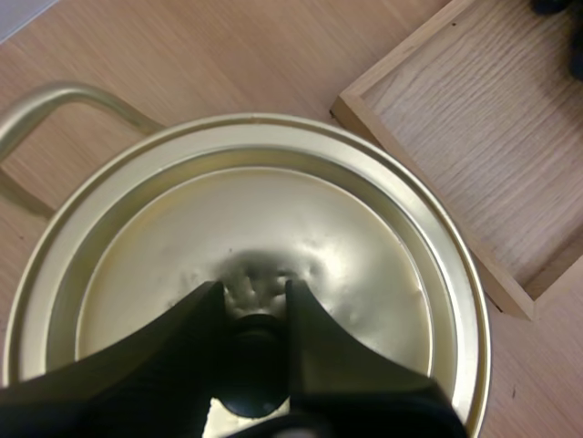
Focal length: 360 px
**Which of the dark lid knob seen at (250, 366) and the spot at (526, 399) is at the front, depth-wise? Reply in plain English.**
Of the dark lid knob seen at (250, 366) and the spot at (526, 399), the lower depth value goes to the dark lid knob seen at (250, 366).

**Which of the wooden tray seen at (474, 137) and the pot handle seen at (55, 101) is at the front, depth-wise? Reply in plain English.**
Of the wooden tray seen at (474, 137) and the pot handle seen at (55, 101), the lower depth value goes to the pot handle.

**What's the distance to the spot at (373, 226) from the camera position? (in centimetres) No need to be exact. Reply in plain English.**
Measured from the camera, the spot at (373, 226) is 14 centimetres away.

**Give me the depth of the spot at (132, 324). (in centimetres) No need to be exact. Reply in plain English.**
The spot at (132, 324) has a depth from the camera of 14 centimetres.

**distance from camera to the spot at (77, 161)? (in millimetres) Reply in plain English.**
The spot at (77, 161) appears at a camera distance of 195 millimetres.

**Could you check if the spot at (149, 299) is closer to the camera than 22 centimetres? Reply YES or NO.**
YES

